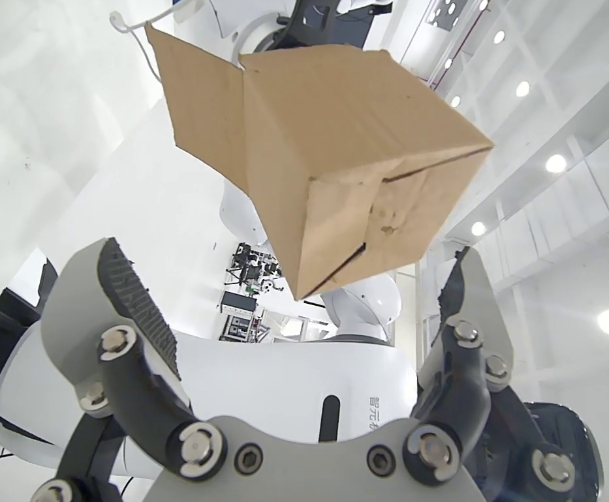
the carton at 337,165 further than 20 cm from cam -> nope
distance camera pixel 297,195 -> ~11.6 cm
I need to know if pixel 138,426 is closer than 4 cm to the camera. -> nope
What distance separates pixel 154,242 from the camera? -> ~277.3 cm
Find the distance between pixel 27,472 and the camera. -> ~164.7 cm
